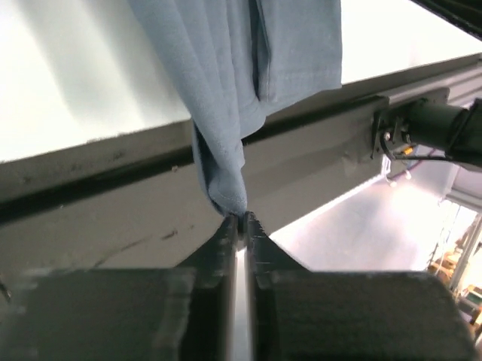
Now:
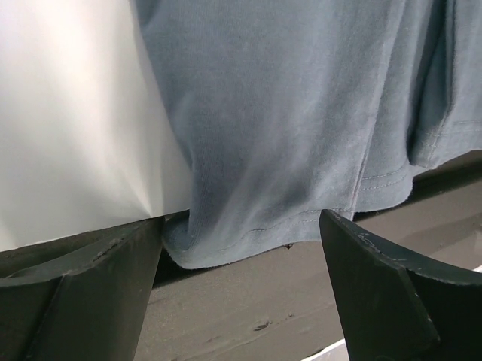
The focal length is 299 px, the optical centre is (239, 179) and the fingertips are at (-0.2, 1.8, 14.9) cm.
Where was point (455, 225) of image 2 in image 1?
[321, 153]
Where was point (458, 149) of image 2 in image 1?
[299, 90]
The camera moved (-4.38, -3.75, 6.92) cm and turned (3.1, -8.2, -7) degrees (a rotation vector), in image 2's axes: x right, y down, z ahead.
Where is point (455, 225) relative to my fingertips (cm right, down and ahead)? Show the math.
Same point in image 1: (321, 153)
Lens distortion: small
Without the rotation = (321, 153) rotated by (-3.1, 8.2, 7) degrees = (371, 182)
Parallax in x = 371 - 455 = -84 px
Pixels from centre = 371 - 239 = 132 px
Depth = (focal length · move right - pixels from centre · move ahead) / parallax = (299 · (-4.38) - 132 · 6.92) / (-84) = (-1309.62 - 913.44) / (-84) = -2223.06 / (-84) = 26.5 cm
Right of the camera ≈ 19.6 cm
Down from the camera ≈ 4.2 cm
Offset = (right, down, depth) - fingertips = (19.6, 4.2, 26.5) - (-0.2, 1.8, 14.9) = (19.8, 2.4, 11.6) cm
Would closing now pinch that exact spot? no
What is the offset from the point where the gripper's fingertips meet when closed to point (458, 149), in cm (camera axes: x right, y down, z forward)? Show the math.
Same point in image 1: (299, 90)
Lens distortion: small
Without the rotation = (299, 90) rotated by (-3.1, 8.2, 7) degrees = (354, 115)
Parallax in x = 354 - 458 = -104 px
Pixels from centre = 354 - 239 = 115 px
Depth = (focal length · move right - pixels from centre · move ahead) / parallax = (299 · (-4.38) - 115 · 6.92) / (-104) = (-1309.62 - 795.8) / (-104) = -2105.42 / (-104) = 20.2 cm
Right of the camera ≈ 15.1 cm
Down from the camera ≈ -2.1 cm
Offset = (right, down, depth) - fingertips = (15.1, -2.1, 20.2) - (-0.2, 1.8, 14.9) = (15.3, -3.9, 5.3) cm
Would closing now pinch that exact spot? no
